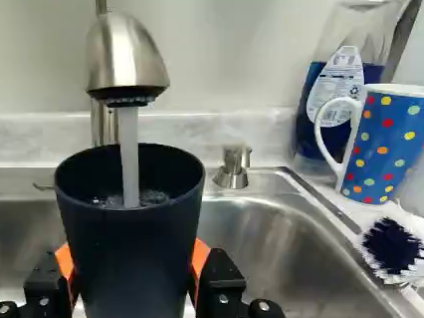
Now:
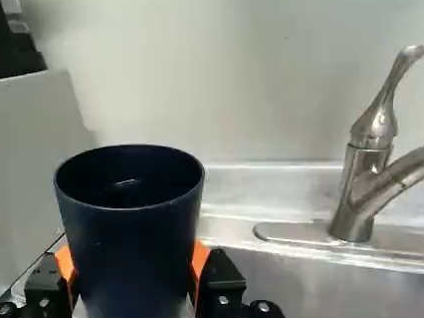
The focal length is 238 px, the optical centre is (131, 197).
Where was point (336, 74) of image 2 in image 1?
[89, 14]
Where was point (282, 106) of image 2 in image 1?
[50, 47]
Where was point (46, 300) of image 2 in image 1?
on the gripper
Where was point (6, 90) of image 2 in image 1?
out of view
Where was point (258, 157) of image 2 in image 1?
[42, 105]
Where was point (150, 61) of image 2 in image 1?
out of view
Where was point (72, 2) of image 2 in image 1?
out of view
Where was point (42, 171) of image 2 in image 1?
out of view
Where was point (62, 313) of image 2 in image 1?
on the gripper
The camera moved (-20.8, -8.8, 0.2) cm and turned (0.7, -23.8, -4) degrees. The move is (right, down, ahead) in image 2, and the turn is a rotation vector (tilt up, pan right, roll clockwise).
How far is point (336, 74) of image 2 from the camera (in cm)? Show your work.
Match in image 1: (89, 14)
Lens distortion: too large to triangulate
Depth by eye ≈ 35.9 cm
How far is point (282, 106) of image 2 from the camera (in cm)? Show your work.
Match in image 1: (50, 47)
Lens distortion: small
Corrected for the turn = (50, 47) rotated by (-0.7, 23.8, 4) degrees = (162, 55)
Disparity in x = 162 − 282 = -120 px
Pixels from centre = 162 − 131 = 31 px
Depth = (focal length × move right − pixels from centre × move ahead) ÷ disparity = (238 × (-20.8) − 31 × 0.2) ÷ (-120) = (-4950.4 − 6.2) ÷ (-120) = -4956.6 ÷ (-120) = 41.3 cm
